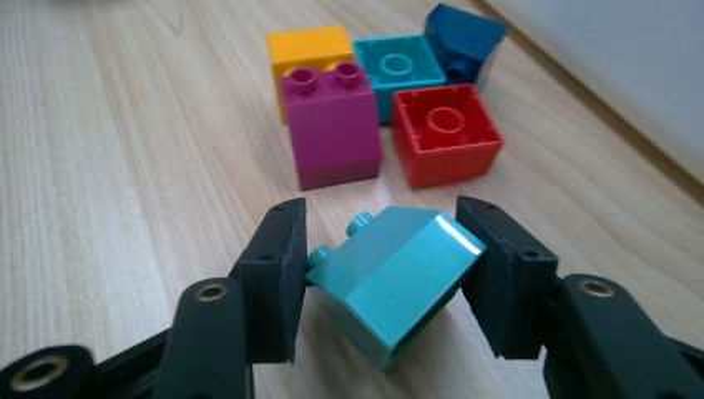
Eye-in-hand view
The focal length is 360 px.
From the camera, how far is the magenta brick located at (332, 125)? 12.6 centimetres
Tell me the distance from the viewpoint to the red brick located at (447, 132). 12.6 centimetres
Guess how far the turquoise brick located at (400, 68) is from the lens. 15.2 centimetres
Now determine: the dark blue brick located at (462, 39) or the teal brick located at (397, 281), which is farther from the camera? The dark blue brick
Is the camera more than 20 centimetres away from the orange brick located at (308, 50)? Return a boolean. False
